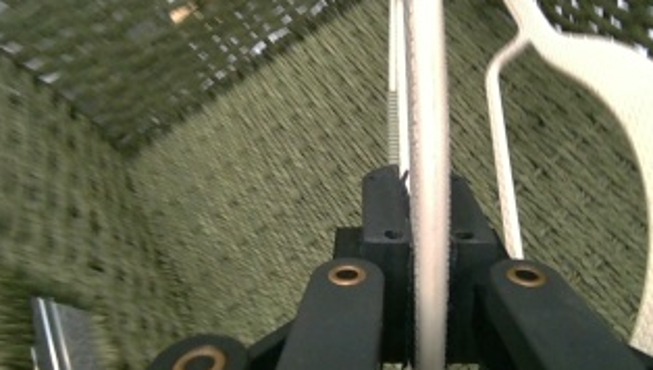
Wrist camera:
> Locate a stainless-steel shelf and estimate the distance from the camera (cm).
No stainless-steel shelf in this image
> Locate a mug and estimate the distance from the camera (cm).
Can't see any mug
